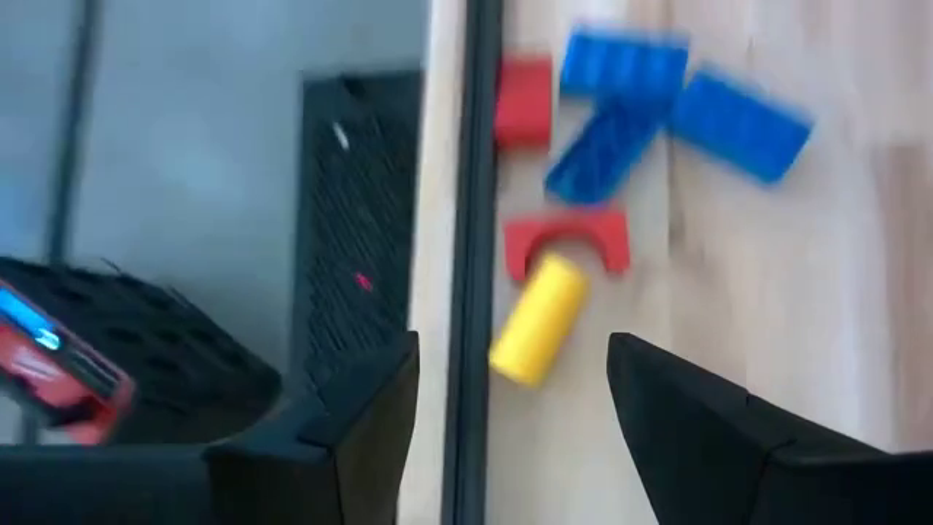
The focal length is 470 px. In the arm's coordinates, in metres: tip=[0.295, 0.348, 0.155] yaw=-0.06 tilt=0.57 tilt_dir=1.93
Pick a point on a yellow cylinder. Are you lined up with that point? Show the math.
Yellow cylinder: at (545, 312)
Spot straight below the gripper: (559, 346)
Gap right in the picture ≈ -0.006 m
Gap up in the picture ≈ 0.017 m
Picture right, in the arm's axes = (cos(yaw), sin(yaw)) = (cos(-0.06), sin(-0.06)) = (0.998, -0.060)
Picture up, in the arm's axes = (-sin(yaw), cos(yaw)) = (0.060, 0.998)
Move = gap right · picture right + gap up · picture up = -0.006 · (0.998, -0.060) + 0.017 · (0.060, 0.998) = (-0.005, 0.017) m
New position = tip + move = (0.295, 0.348) + (-0.005, 0.017) = (0.290, 0.365) m
Length of the move = √((-0.005)² + 0.017²) = 0.018 m
Lined up (within 0.02 m)? 0.018 < 0.02, so yes
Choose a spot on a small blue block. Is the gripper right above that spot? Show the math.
Small blue block: at (752, 131)
Spot straight below the gripper: (559, 346)
Gap right in the picture ≈ 0.099 m
Gap up in the picture ≈ 0.107 m
Picture right, in the arm's axes = (cos(yaw), sin(yaw)) = (cos(-0.06), sin(-0.06)) = (0.998, -0.060)
Picture up, in the arm's axes = (-sin(yaw), cos(yaw)) = (0.060, 0.998)
Move = gap right · picture right + gap up · picture up = 0.099 · (0.998, -0.060) + 0.107 · (0.060, 0.998) = (0.105, 0.101) m
New position = tip + move = (0.295, 0.348) + (0.105, 0.101) = (0.400, 0.449) m
Length of the move = √(0.105² + 0.101²) = 0.146 m
Lined up (within 0.02 m)? 0.146 ≥ 0.02, so no
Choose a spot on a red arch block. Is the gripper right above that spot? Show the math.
Red arch block: at (598, 225)
Spot straight below the gripper: (559, 346)
Gap right in the picture ≈ 0.020 m
Gap up in the picture ≈ 0.059 m
Picture right, in the arm's axes = (cos(yaw), sin(yaw)) = (cos(-0.06), sin(-0.06)) = (0.998, -0.060)
Picture up, in the arm's axes = (-sin(yaw), cos(yaw)) = (0.060, 0.998)
Move = gap right · picture right + gap up · picture up = 0.020 · (0.998, -0.060) + 0.059 · (0.060, 0.998) = (0.024, 0.058) m
New position = tip + move = (0.295, 0.348) + (0.024, 0.058) = (0.319, 0.406) m
Length of the move = √(0.024² + 0.058²) = 0.063 m
Lined up (within 0.02 m)? 0.063 ≥ 0.02, so no
